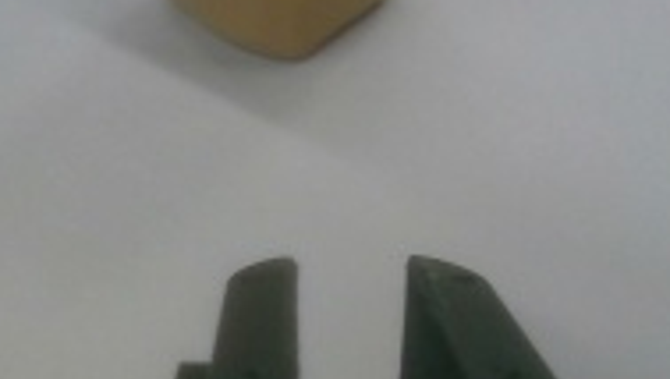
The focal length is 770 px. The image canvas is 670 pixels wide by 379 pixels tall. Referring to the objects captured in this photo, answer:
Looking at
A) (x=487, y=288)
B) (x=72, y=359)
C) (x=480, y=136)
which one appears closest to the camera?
(x=487, y=288)

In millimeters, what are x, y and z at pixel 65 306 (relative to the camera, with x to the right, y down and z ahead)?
(-71, 31, 197)

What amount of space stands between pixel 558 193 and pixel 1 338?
15.1 centimetres

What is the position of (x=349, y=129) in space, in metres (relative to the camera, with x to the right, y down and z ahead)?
(0.004, -0.017, 0.232)

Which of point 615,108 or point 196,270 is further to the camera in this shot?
point 615,108

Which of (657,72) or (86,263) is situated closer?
(86,263)

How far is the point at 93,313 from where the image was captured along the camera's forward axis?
0.195 metres

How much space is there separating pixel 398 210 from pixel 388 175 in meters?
0.013

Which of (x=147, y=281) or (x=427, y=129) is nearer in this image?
(x=147, y=281)

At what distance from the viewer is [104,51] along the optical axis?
267mm

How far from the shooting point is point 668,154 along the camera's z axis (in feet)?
0.710

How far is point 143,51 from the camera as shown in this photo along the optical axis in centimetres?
26.5

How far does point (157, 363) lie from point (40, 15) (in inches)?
6.31

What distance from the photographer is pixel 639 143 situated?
220 mm

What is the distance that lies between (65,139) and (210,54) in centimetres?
5.6

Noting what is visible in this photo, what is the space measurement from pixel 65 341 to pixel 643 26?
0.197 m

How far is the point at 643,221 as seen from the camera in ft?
0.662

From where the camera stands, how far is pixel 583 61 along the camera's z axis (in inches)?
9.60

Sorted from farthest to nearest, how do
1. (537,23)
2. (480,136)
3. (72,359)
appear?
(537,23)
(480,136)
(72,359)

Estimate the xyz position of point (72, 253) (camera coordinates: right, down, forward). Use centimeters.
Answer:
(-7.3, 1.8, 20.8)

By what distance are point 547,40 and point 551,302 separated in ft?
0.321

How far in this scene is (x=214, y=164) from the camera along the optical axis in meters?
0.227

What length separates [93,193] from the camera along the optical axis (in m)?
0.223
